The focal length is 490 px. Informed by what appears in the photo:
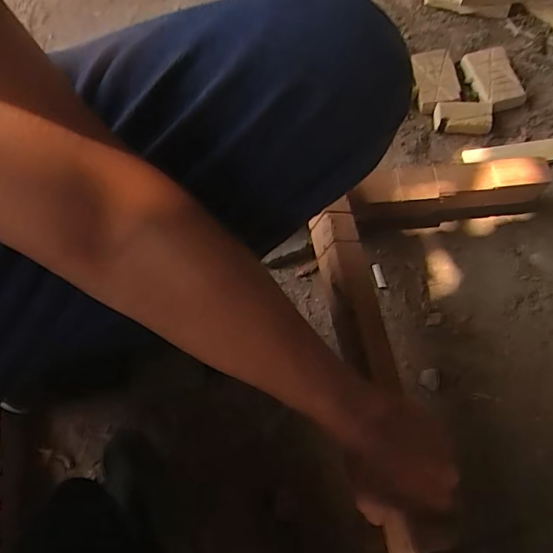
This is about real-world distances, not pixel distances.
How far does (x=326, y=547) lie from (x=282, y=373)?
271mm

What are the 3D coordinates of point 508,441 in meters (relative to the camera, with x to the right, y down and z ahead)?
(0.247, 0.175, 0.526)

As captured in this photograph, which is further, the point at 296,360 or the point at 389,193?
the point at 389,193

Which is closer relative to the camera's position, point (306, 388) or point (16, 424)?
point (306, 388)

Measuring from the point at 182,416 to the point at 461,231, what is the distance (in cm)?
39.4

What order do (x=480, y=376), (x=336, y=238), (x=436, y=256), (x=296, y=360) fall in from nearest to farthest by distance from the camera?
(x=296, y=360)
(x=336, y=238)
(x=480, y=376)
(x=436, y=256)

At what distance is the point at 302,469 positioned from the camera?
501mm

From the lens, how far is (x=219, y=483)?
498 mm

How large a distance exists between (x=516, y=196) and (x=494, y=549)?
0.383 metres

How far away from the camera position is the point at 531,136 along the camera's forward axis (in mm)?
654

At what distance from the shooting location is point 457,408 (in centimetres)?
53.6

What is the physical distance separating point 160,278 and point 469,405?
1.394 feet

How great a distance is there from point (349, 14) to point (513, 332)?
0.424 metres

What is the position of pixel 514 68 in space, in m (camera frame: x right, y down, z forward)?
(0.332, -0.291, 0.691)

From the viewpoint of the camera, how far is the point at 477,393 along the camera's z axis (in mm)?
536

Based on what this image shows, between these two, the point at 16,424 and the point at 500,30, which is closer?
the point at 16,424

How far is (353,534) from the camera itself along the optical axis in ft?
1.559

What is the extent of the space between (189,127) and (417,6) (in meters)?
0.659

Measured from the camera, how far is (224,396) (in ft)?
1.669

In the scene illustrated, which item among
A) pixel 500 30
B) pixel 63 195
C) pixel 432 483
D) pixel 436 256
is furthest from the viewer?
pixel 500 30

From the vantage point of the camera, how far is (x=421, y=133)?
2.197 ft

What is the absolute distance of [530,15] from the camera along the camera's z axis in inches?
28.09

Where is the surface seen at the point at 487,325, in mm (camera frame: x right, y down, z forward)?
(238, 55, 557)
